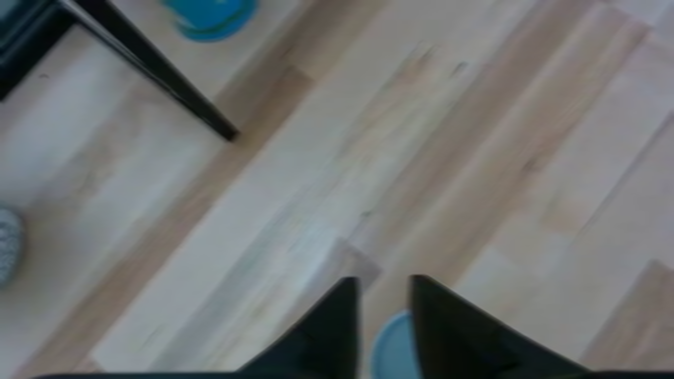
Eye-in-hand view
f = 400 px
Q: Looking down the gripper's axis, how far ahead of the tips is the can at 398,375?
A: 0.08 m
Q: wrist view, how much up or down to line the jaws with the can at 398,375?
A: down: 0.09 m
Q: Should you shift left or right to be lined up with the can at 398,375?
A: right
